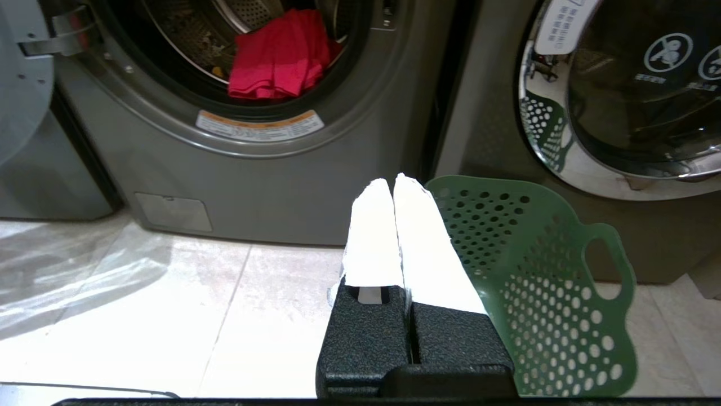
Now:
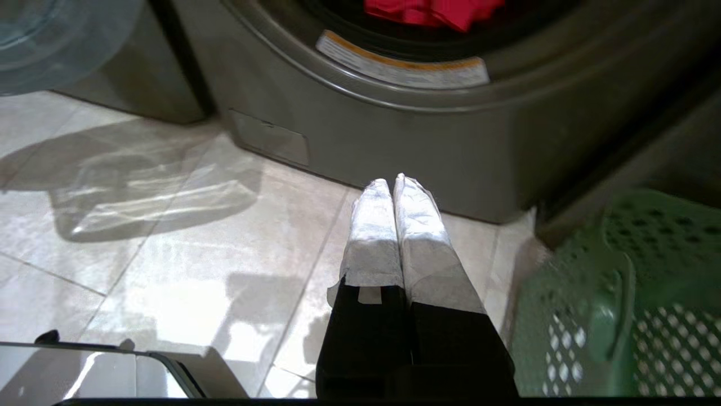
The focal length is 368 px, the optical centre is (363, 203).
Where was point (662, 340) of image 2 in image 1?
[517, 297]
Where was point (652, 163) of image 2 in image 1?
[450, 159]
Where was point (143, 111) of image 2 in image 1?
[50, 216]
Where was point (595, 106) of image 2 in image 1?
[393, 125]
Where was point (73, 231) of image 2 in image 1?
out of view
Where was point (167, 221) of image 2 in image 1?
[76, 306]
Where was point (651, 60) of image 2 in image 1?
[407, 88]
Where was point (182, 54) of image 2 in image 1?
[86, 155]
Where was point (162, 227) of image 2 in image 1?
[71, 312]
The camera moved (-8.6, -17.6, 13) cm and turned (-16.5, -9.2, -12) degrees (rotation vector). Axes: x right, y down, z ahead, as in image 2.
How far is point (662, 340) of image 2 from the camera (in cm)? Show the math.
Same point in image 1: (517, 297)
Lens distortion: small
Corrected for the turn = (517, 297) rotated by (16.5, 9.2, 12) degrees = (570, 230)
Parallax in y = 230 - 340 = -110 px
Pixels from centre = 230 - 203 = 27 px
Depth = (focal length * move down - pixels from centre * move ahead) / parallax = (368 * (-17.6) - 27 * 13) / (-110) = (-6476.8 - 351) / (-110) = -6827.8 / (-110) = 62.1 cm
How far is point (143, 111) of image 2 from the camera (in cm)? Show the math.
Same point in image 1: (50, 216)
Lens distortion: small
Corrected for the turn = (50, 216) rotated by (16.5, 9.2, 12) degrees = (141, 56)
Parallax in y = 56 - 111 = -55 px
Pixels from centre = 56 - 203 = -147 px
Depth = (focal length * move down - pixels from centre * move ahead) / parallax = (368 * (-17.6) - (-147) * 13) / (-55) = (-6476.8 - (-1911)) / (-55) = -4565.8 / (-55) = 83.0 cm
